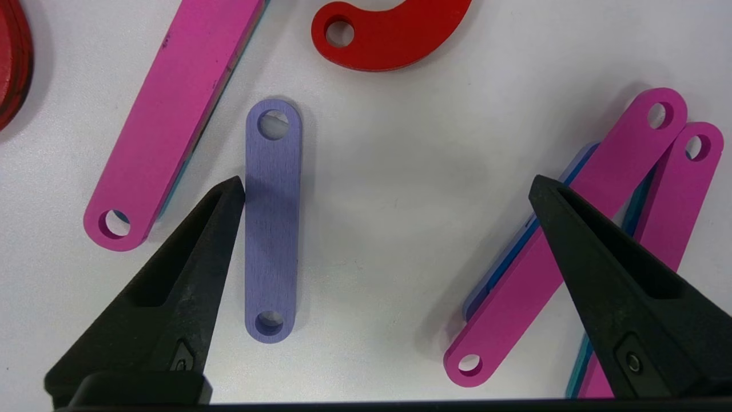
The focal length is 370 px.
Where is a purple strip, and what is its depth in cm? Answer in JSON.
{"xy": [273, 220], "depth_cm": 12.7}
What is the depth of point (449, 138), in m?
0.135
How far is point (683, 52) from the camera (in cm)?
13.7
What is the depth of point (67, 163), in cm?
12.5
